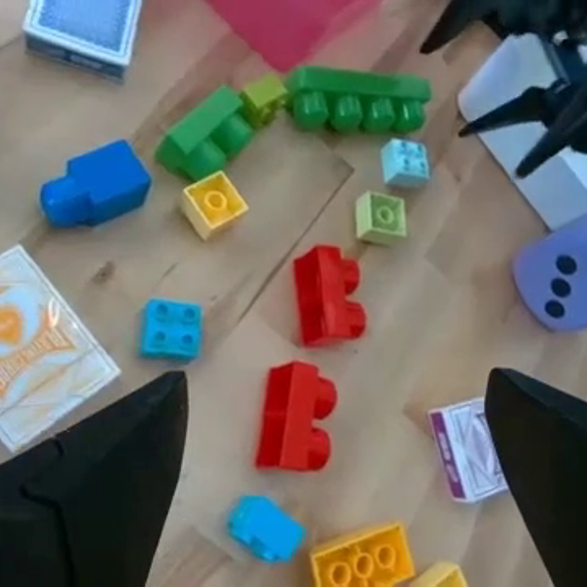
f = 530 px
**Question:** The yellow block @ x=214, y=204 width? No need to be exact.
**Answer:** Probably around 4 cm.

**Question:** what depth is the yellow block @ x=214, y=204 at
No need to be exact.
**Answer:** The camera is 35 cm from the yellow block @ x=214, y=204.

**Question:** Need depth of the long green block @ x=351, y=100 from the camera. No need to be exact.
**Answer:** 41 cm or so.

